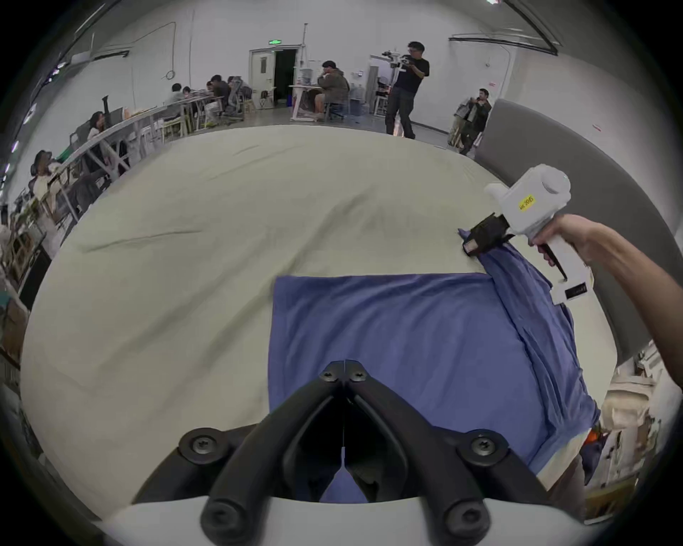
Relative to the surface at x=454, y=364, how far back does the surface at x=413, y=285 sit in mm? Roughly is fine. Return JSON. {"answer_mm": 68}
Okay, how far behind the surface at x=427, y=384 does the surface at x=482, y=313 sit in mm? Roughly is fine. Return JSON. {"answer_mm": 68}
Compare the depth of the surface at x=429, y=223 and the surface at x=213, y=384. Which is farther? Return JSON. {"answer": "surface at x=429, y=223"}
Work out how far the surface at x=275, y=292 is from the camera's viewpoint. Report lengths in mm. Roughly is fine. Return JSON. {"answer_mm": 237}
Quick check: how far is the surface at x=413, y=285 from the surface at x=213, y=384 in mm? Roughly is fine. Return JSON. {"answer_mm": 274}
